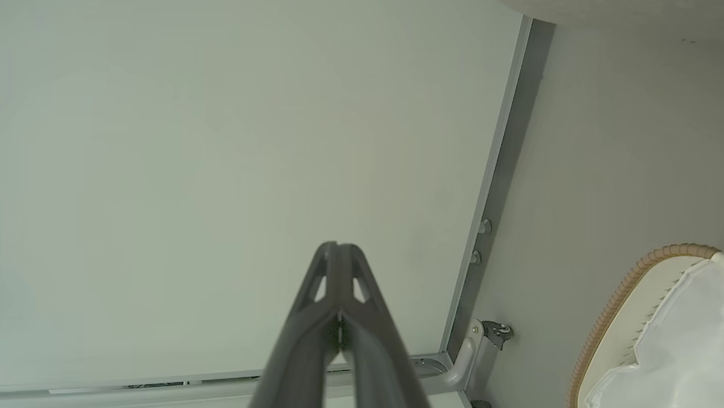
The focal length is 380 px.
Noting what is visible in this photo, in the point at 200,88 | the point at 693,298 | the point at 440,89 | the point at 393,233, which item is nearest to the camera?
the point at 693,298

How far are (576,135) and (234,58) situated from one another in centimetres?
60.5

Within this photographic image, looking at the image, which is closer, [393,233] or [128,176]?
[128,176]

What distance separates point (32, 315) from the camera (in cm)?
74.1

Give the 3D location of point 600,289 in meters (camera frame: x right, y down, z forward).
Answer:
(0.398, 0.143, 0.646)

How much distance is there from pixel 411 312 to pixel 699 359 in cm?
64.3

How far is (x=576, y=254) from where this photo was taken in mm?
703

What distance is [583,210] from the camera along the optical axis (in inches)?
27.11

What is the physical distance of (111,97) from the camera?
612 millimetres

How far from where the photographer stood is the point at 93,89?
0.599 m

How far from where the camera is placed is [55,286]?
0.725 m

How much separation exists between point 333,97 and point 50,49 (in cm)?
45.7

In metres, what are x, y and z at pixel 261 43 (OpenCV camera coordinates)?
(-0.168, -0.265, 0.644)

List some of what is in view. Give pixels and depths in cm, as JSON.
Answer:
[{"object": "basket", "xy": [608, 307], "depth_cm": 42.3}]

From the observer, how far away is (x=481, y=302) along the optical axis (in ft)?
3.404

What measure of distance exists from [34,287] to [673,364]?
3.603 feet

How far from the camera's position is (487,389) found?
3.254 feet

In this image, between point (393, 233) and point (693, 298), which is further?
point (393, 233)
